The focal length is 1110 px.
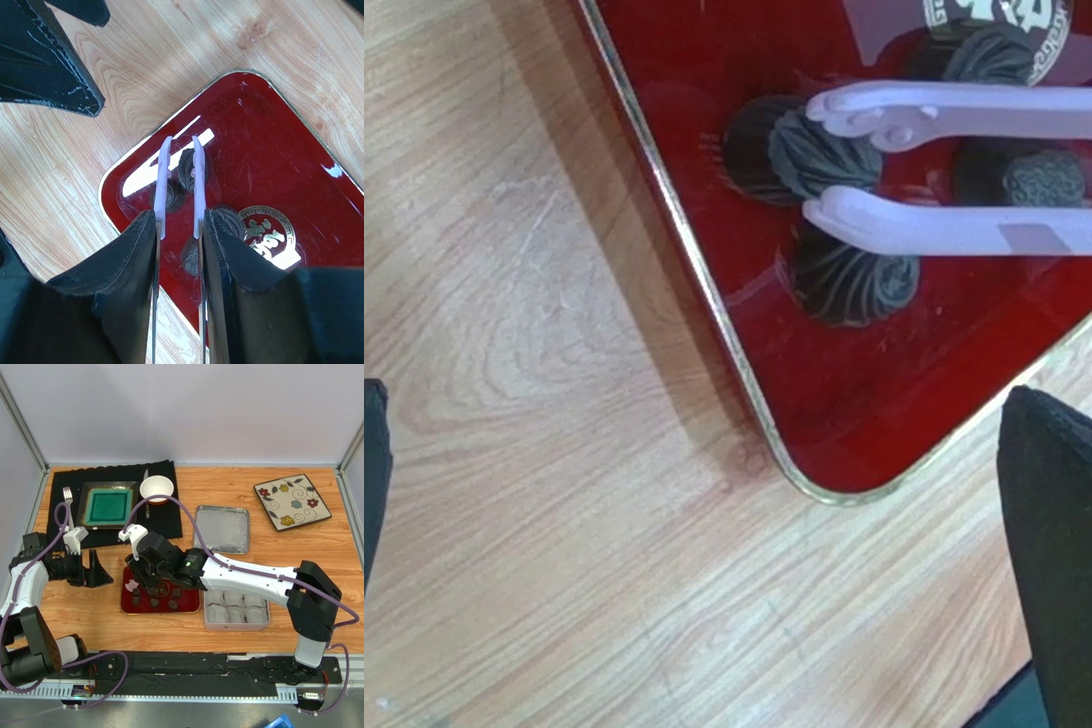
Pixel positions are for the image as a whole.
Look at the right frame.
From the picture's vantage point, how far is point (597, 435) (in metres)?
0.238

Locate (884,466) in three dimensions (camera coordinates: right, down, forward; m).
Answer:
(0.037, 0.024, 0.266)

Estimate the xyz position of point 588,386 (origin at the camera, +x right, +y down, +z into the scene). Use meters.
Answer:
(-0.030, 0.004, 0.234)

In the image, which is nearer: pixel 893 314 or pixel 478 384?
pixel 478 384

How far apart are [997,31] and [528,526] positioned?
156 mm

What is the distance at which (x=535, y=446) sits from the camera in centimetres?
23.0

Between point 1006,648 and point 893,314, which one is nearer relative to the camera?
point 893,314

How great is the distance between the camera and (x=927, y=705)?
1.036ft

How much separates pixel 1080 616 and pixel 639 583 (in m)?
0.146

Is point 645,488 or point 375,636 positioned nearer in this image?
point 375,636

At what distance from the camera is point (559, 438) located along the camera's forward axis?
23.3 cm

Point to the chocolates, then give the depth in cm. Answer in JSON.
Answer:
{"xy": [770, 147], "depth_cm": 22.8}

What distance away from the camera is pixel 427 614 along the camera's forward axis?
0.224 meters

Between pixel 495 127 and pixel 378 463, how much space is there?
3.50 inches

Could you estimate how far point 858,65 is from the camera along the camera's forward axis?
0.255m

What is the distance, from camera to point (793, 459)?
0.832ft

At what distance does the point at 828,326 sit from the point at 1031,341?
0.062 metres

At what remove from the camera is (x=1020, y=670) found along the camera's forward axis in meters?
0.339
